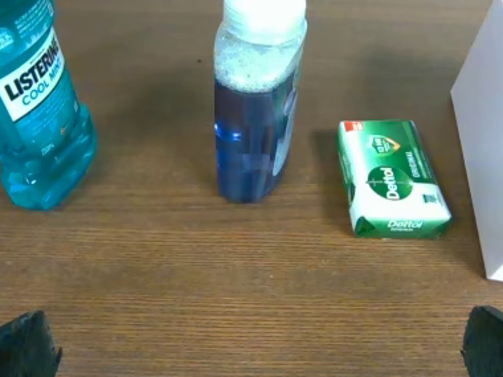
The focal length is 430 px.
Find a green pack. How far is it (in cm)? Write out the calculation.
Pixel: (397, 205)
Edge pixels: (346, 187), (432, 171)
Apparent size = √((432 − 346)² + (187 − 171)²) = 87 px
Actual size ≈ 5.6 cm
Depth = focal length × actual size / apparent size = 430 × 5.6 / 87 = 27.7 cm
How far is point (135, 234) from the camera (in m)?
0.264
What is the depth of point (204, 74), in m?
0.380
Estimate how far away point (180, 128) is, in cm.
33.0
